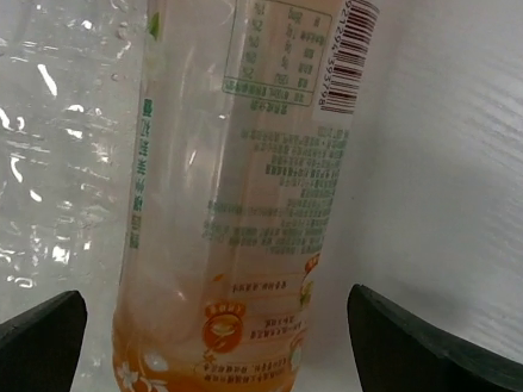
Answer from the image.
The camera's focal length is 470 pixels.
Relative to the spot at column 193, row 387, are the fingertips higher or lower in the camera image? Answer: The fingertips are higher in the camera image.
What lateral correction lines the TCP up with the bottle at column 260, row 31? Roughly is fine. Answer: I'd say 0.01m to the right.
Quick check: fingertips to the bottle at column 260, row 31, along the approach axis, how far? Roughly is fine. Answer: 0.02m.
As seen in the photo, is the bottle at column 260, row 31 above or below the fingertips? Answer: In the photo, the bottle at column 260, row 31 is above the fingertips.
